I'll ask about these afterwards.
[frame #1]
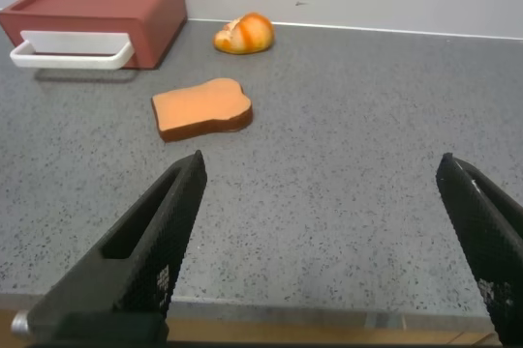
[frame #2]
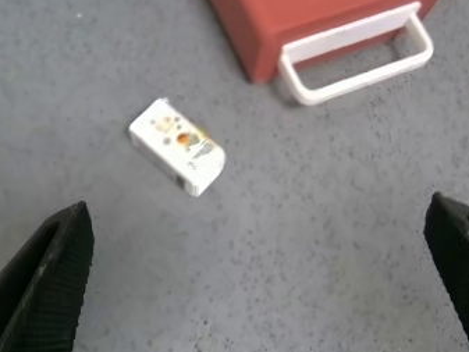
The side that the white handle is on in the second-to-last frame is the left.
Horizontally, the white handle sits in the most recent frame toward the right.
